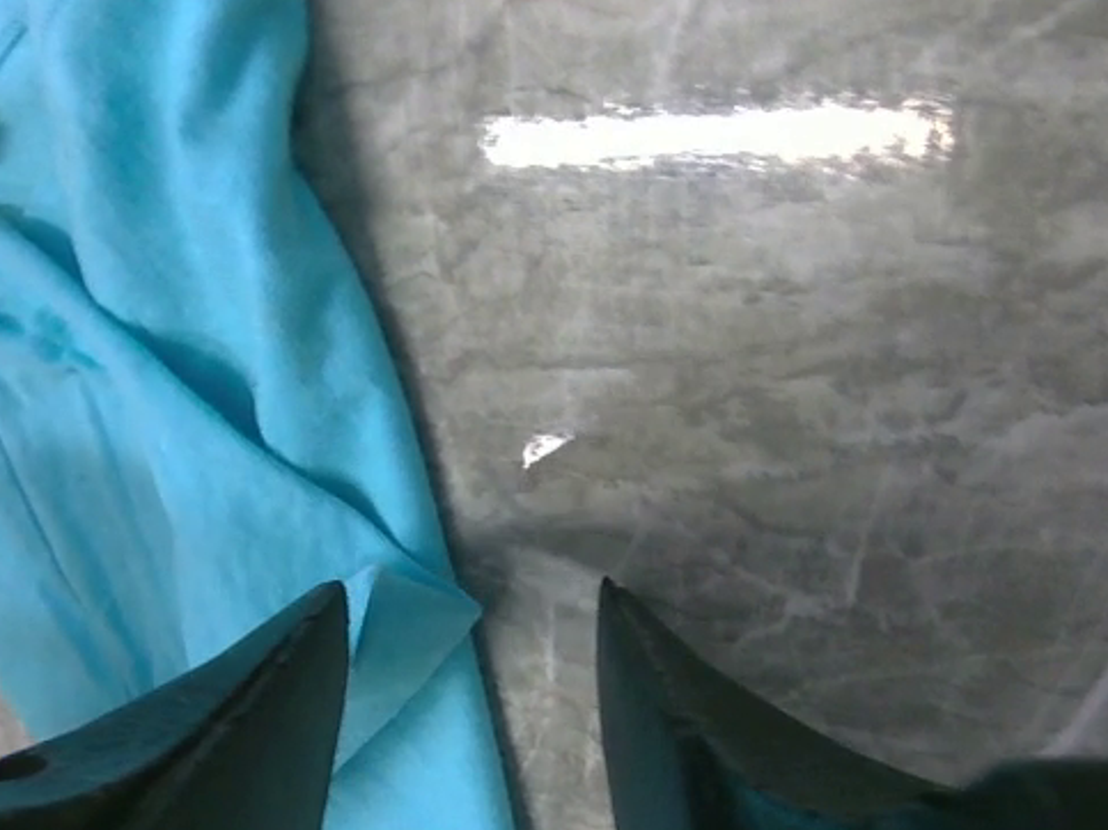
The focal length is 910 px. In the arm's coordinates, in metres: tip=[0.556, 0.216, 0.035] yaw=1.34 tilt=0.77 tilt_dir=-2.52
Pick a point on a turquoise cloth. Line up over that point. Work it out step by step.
Turquoise cloth: pixel (113, 319)
Going straight down, the gripper lands at: (521, 571)
Error right in the image ≈ -0.092 m
Error up in the image ≈ 0.036 m
Image right, in the arm's axes = (cos(yaw), sin(yaw)) = (cos(1.34), sin(1.34)) = (0.229, 0.973)
Image up, in the arm's axes = (-sin(yaw), cos(yaw)) = (-0.973, 0.229)
Move = error right × image right + error up × image up = -0.092 × (0.229, 0.973) + 0.036 × (-0.973, 0.229) = (-0.056, -0.081) m
New position = tip + move = (0.556, 0.216) + (-0.056, -0.081) = (0.500, 0.135) m
Length of the move = √((-0.056)² + (-0.081)²) = 0.098 m
Lined up already (within 0.02 m)? 0.098 ≥ 0.02, so no
